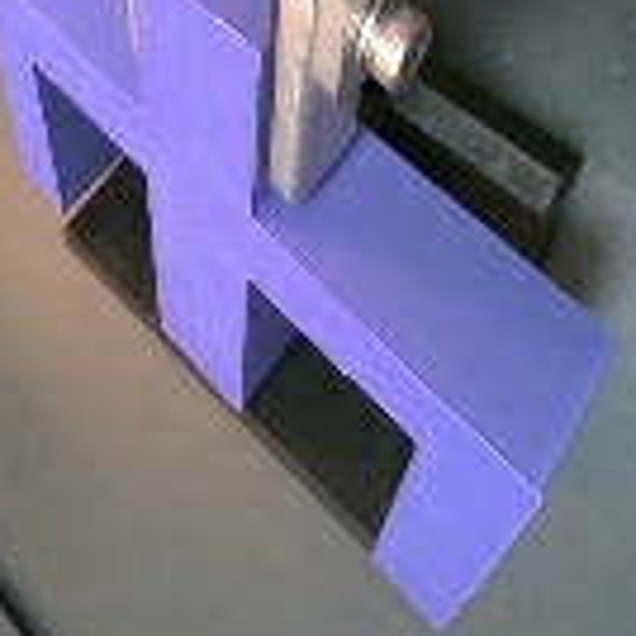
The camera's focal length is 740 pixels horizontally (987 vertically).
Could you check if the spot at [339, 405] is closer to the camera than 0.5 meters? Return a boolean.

True

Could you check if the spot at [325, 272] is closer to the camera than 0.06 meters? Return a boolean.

False

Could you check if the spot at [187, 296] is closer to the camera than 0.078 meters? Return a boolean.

False

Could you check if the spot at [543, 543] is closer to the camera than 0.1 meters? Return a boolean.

False

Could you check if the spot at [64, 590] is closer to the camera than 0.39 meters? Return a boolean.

True

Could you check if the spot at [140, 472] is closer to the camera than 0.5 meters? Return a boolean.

True

